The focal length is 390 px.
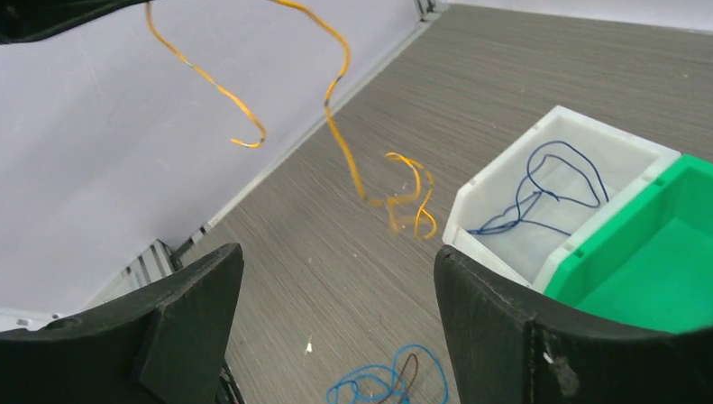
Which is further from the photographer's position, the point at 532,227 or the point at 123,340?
the point at 532,227

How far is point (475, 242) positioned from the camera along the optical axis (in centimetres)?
40.2

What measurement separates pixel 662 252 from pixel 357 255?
0.32 meters

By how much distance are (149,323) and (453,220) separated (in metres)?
0.37

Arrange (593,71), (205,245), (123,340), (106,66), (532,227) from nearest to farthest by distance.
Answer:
(123,340) → (532,227) → (593,71) → (106,66) → (205,245)

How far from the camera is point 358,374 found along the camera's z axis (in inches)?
16.42

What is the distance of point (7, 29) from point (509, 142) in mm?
495

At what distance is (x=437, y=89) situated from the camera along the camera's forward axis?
633 millimetres

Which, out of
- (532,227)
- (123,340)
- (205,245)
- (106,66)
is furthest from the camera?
(205,245)

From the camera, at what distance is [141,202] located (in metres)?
0.68

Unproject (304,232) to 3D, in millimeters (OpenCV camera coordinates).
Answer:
(-78, 45, 575)

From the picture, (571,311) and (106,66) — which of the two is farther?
(106,66)

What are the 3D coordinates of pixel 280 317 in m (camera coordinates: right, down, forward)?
(-0.099, 0.151, 0.504)

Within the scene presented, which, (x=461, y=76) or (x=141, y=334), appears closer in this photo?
(x=141, y=334)

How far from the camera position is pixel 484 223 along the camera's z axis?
0.44 m

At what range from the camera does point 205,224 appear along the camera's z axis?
71.8 cm

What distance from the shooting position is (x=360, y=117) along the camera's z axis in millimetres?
677

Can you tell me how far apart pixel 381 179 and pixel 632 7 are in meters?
0.41

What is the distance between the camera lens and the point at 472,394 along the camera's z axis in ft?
0.35

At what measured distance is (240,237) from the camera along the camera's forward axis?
2.074 ft

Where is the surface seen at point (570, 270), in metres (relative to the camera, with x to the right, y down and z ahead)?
(0.170, 0.055, 0.315)

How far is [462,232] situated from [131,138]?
542mm

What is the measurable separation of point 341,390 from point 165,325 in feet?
1.23
